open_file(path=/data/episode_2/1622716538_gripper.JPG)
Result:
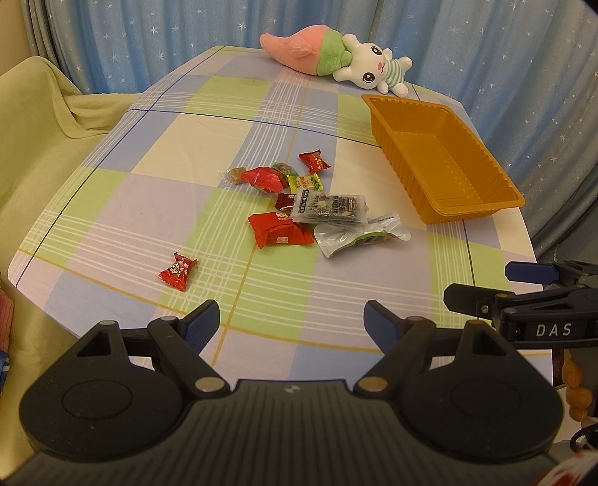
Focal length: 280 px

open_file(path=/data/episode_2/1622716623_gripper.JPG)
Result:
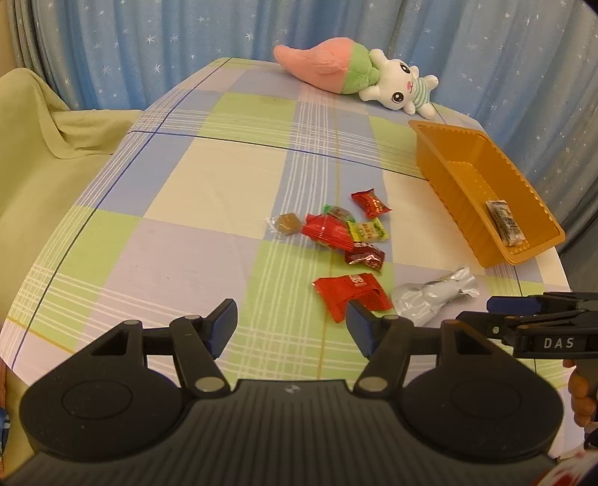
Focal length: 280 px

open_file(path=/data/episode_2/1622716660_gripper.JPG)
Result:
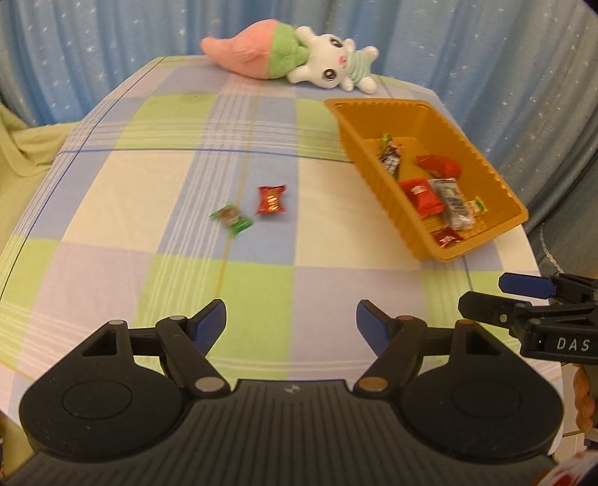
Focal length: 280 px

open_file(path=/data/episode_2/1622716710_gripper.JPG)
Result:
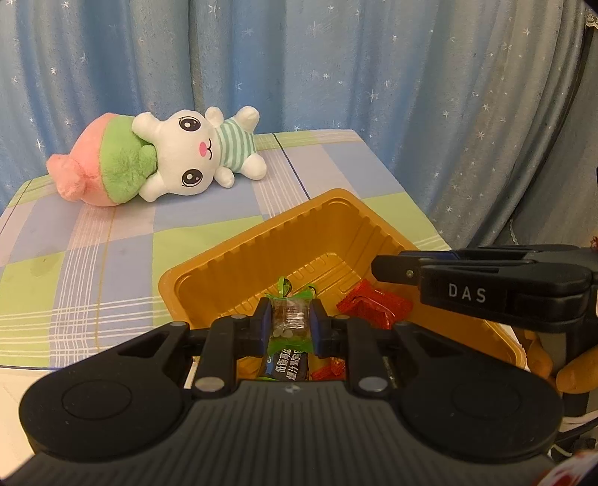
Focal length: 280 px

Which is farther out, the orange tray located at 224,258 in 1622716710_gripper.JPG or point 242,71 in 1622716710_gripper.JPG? point 242,71 in 1622716710_gripper.JPG
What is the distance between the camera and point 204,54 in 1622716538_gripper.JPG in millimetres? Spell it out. six hundred sixty millimetres
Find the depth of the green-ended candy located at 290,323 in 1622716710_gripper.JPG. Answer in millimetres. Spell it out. one hundred thirty-eight millimetres
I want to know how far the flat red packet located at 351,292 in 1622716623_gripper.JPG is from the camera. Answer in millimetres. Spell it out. two hundred forty-five millimetres
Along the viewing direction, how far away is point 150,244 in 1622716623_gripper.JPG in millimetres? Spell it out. two hundred seventy-five millimetres
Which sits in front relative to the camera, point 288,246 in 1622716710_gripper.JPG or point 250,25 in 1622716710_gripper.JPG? point 288,246 in 1622716710_gripper.JPG
